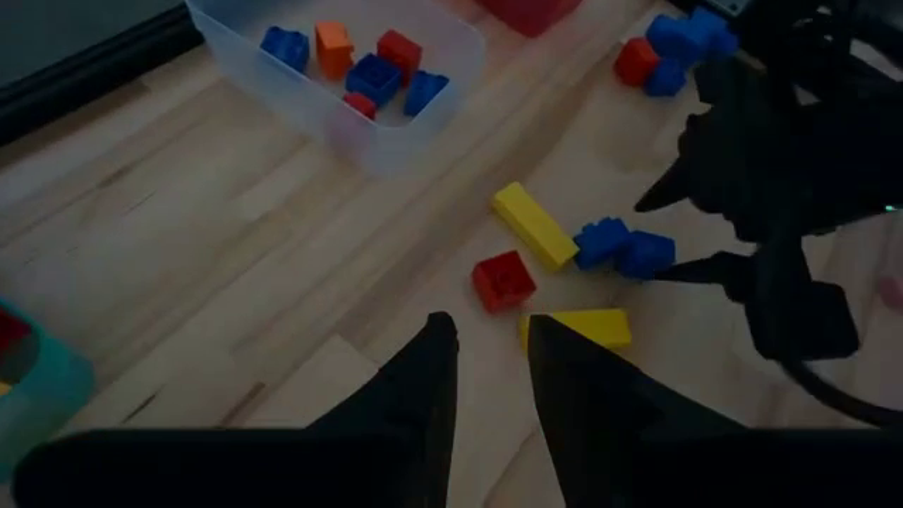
### If every pixel's y were replaced by height minus y, which side would the teal bin at (x=51, y=392) land on, right or left?
Options: left | right
left

### Which border of the frame, right or left, lies furthest from the teal bin at (x=51, y=392)?
Options: left | right
right

### A list of the two items meant to run from right to left was accidentally written left to right. Which item heads that mistaken list, the blue block at (x=374, y=75) or the yellow block at (x=525, y=216)?
Options: the yellow block | the blue block
the blue block

